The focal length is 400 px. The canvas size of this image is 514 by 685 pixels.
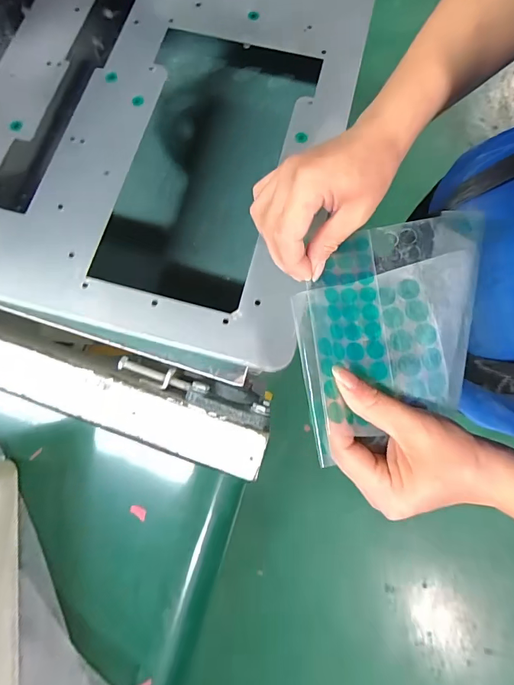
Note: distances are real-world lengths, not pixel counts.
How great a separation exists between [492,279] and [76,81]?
54.4 cm

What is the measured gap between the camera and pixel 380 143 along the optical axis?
22.5 centimetres

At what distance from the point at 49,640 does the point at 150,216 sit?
410 mm

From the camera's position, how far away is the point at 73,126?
338 millimetres

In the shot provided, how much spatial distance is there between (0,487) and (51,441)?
0.198 ft

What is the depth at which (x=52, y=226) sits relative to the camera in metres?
0.33

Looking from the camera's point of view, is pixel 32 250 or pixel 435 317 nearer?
pixel 435 317

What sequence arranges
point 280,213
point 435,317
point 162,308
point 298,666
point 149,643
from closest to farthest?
point 280,213, point 435,317, point 162,308, point 149,643, point 298,666

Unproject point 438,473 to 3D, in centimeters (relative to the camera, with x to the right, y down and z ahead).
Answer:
(10.0, 6.5, 23.9)

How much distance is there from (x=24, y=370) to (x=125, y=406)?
4.65 inches

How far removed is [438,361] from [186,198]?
1.167ft

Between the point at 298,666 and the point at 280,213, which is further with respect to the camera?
the point at 298,666

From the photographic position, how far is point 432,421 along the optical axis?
24.4cm

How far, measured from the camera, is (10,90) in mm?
341

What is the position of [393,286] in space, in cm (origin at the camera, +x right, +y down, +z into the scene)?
(9.5, -4.4, 27.2)

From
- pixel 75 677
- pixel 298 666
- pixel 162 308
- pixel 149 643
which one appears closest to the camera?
pixel 162 308

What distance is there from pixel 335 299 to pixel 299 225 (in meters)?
0.07

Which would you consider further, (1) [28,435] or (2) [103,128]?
(1) [28,435]

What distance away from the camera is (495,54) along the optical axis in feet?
0.75

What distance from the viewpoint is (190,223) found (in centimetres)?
47.4

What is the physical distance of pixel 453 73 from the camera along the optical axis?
225 mm

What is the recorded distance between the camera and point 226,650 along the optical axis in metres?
1.26

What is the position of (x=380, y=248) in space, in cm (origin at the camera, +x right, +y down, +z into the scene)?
(9.0, -7.2, 27.8)
